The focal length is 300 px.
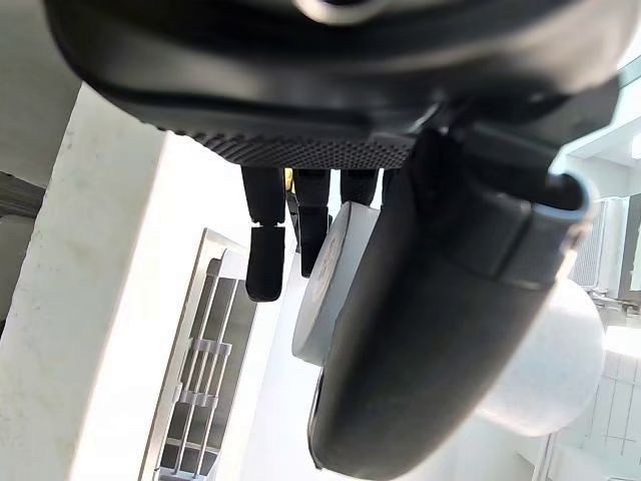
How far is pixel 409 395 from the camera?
0.061 meters

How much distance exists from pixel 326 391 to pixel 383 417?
1.6cm

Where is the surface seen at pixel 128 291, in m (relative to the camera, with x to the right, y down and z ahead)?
(-0.111, 0.019, 0.161)

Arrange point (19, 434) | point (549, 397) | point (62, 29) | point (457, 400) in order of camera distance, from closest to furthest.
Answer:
point (62, 29) < point (457, 400) < point (549, 397) < point (19, 434)

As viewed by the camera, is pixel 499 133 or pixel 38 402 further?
pixel 38 402

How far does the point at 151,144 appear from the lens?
168mm

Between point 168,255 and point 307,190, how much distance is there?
11.1 cm

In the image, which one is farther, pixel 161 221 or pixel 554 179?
pixel 161 221

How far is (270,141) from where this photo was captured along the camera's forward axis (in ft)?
0.254

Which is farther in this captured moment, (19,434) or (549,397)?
(19,434)

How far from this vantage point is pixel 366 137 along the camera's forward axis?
0.062 meters

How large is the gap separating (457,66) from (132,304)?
0.188 m

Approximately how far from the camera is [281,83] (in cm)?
4.5

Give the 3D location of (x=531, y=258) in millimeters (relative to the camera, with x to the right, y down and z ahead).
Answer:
(31, 0, 46)

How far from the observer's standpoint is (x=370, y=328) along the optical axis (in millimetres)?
59

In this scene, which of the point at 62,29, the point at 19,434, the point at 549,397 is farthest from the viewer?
the point at 19,434

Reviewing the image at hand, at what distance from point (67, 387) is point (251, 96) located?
7.23 inches

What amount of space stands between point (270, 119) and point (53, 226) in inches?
7.04

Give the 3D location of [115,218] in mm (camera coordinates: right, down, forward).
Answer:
(-119, -20, 163)

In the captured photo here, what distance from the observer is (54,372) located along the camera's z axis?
15.0cm

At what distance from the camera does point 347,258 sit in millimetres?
106

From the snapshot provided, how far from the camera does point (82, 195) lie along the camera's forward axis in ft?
0.537
